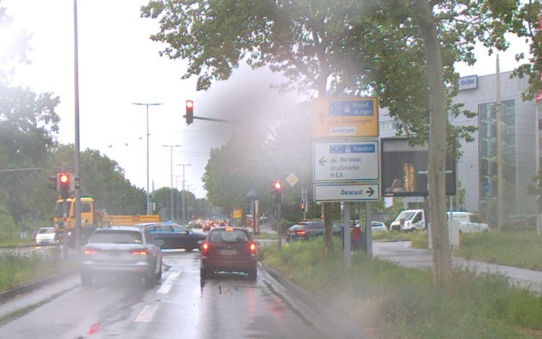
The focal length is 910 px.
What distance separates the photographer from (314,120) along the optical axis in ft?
89.0

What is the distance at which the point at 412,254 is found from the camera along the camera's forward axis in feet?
87.7

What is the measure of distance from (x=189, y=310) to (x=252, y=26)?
819 cm

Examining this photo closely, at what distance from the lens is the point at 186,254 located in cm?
2660

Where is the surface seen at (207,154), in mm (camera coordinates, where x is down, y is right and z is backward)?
(-428, -1877, -27072)

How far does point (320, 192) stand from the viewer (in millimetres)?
27003

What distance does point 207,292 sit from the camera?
1054 inches

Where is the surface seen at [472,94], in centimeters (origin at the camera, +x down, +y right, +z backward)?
(-203, 576, -2648)

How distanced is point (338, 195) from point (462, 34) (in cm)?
562

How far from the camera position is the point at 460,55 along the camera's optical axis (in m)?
28.5

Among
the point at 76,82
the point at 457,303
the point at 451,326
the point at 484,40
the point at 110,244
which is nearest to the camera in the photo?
the point at 451,326

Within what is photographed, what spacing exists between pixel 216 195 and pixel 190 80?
3.33m

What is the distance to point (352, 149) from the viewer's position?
2703cm

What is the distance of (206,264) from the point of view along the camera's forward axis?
86.9ft

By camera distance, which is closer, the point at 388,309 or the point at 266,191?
the point at 388,309

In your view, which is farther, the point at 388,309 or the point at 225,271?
the point at 225,271

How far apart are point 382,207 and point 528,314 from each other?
46.0 ft

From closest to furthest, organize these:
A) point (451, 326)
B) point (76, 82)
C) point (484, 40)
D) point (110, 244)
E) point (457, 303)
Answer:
point (451, 326), point (457, 303), point (110, 244), point (484, 40), point (76, 82)

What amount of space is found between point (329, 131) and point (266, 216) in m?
3.02

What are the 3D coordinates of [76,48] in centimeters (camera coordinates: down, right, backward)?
(-440, -745, -3497)

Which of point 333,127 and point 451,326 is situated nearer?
point 451,326

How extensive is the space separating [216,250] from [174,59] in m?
6.42

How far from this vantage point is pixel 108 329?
21.9 m
